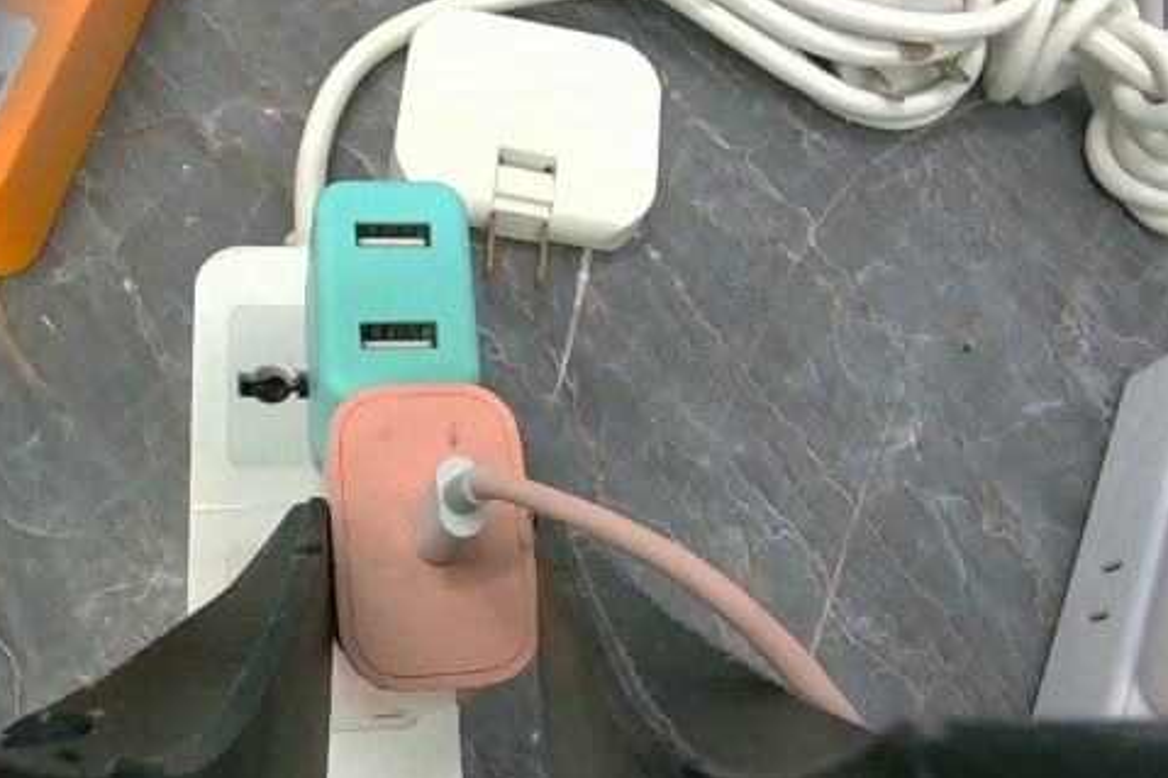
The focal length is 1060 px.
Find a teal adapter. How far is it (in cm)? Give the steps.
Position in the image: (388, 286)
Endpoints: (308, 323), (474, 316)
Size in the image = √((474 - 308)² + (323 - 316)²) = 166 px
Actual size ≈ 2.6 cm
Depth = focal length · actual size / size in the image = 1060 · 2.6 / 166 = 16.6 cm
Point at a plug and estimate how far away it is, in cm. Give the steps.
Position in the image: (530, 98)
Endpoints: (395, 129), (658, 170)
Size in the image = √((658 - 395)² + (170 - 129)²) = 266 px
Actual size ≈ 6.5 cm
Depth = focal length · actual size / size in the image = 1060 · 6.5 / 266 = 25.9 cm
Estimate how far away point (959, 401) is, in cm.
26.6
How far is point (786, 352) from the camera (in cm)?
26.3
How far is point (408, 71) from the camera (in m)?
0.257
